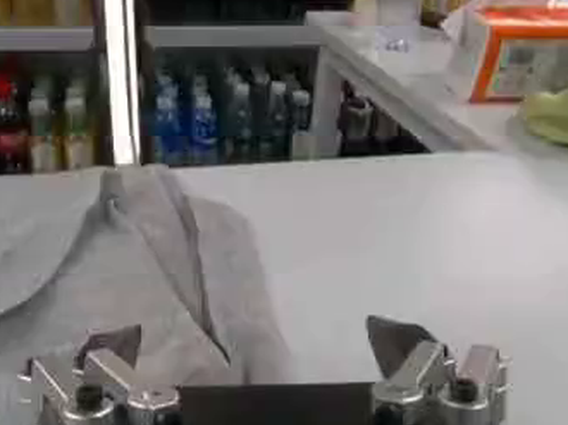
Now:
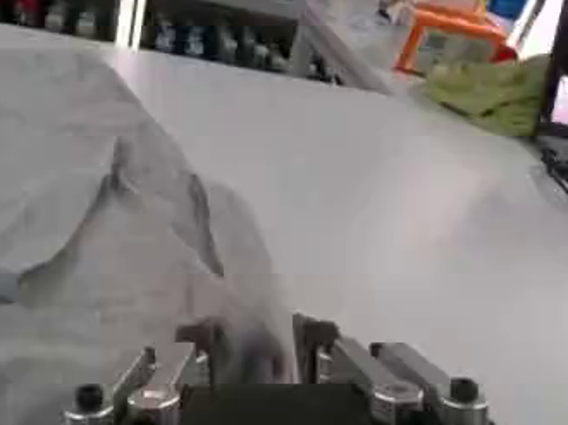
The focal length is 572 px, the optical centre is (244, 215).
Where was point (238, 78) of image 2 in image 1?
[281, 184]
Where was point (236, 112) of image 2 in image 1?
[298, 260]
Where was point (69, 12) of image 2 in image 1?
[54, 92]
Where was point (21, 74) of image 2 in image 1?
out of view
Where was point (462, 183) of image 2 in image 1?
out of view
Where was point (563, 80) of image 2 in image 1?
out of view
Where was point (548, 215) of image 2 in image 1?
out of view
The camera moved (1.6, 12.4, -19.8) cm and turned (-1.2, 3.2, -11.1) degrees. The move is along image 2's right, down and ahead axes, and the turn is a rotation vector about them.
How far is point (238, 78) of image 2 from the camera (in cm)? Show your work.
Match in image 1: (281, 184)
Lens distortion: small
With the camera's turn undone = (281, 184) rotated by (1.2, -3.2, 11.1) degrees = (256, 177)
Parallax in y = 177 − 78 = 99 px
Pixels from centre = 177 − 215 = -38 px
Depth = (focal length × move down − pixels from centre × move ahead) ÷ parallax = (572 × 12.4 − (-38) × (-19.8)) ÷ 99 = (7092.8 − 752.4) ÷ 99 = 6340.4 ÷ 99 = 64.0 cm
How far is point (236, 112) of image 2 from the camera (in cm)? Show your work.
Match in image 1: (298, 260)
Lens distortion: small
With the camera's turn undone = (298, 260) rotated by (1.2, -3.2, 11.1) degrees = (258, 254)
Parallax in y = 254 − 112 = 142 px
Pixels from centre = 254 − 215 = 39 px
Depth = (focal length × move down − pixels from centre × move ahead) ÷ parallax = (572 × 12.4 − 39 × (-19.8)) ÷ 142 = (7092.8 − (-772.2)) ÷ 142 = 7865 ÷ 142 = 55.4 cm
